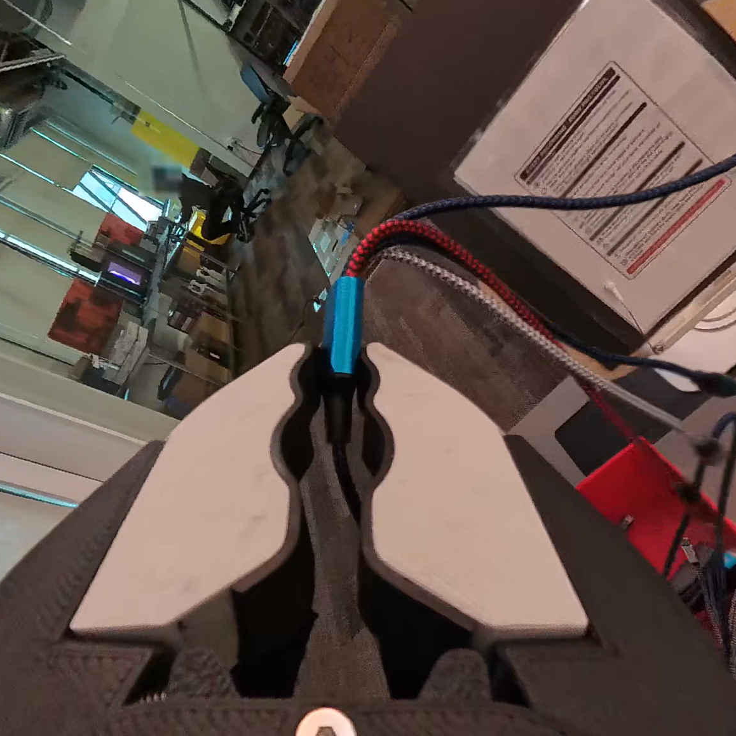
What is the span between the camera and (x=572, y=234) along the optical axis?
56.5 cm

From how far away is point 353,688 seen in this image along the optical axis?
1.886 meters

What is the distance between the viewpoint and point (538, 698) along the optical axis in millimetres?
57

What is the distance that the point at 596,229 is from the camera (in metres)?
0.562

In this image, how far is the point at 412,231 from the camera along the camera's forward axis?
145 millimetres

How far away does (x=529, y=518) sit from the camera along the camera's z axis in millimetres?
79

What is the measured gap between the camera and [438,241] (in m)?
0.152

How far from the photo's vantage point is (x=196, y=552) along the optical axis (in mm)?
71

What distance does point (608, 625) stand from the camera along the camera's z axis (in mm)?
64

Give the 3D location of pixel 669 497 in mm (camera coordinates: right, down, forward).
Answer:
(372, 162, 650)

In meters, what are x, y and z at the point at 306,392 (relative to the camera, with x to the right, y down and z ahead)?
(-0.013, 0.006, 0.109)
